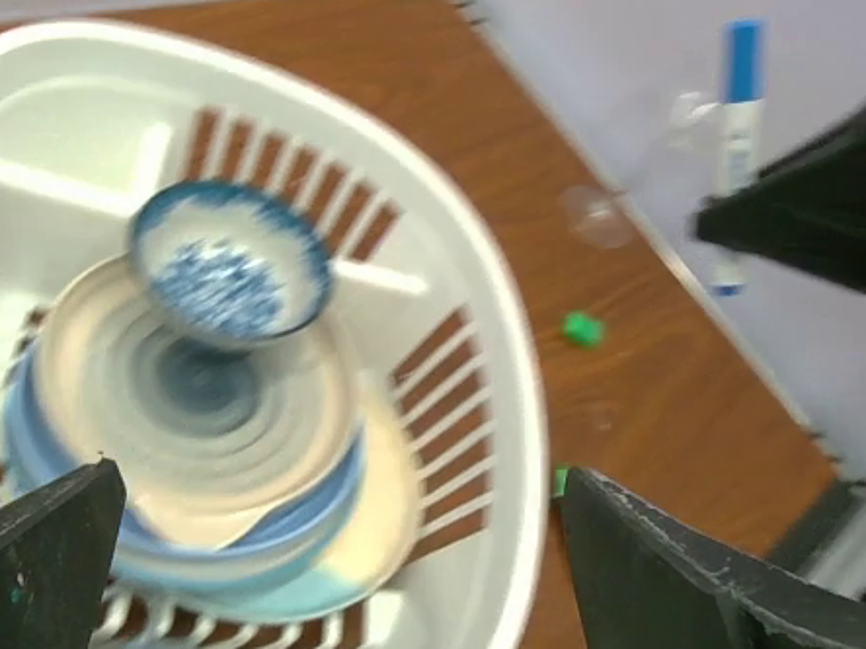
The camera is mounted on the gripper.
Operator: Was the camera aimed too far right to have the basket located at x=59, y=123 centred?
Robot: yes
Operator: Would the test x > width / 2 evaluate to true for the basket located at x=59, y=123?
Robot: no
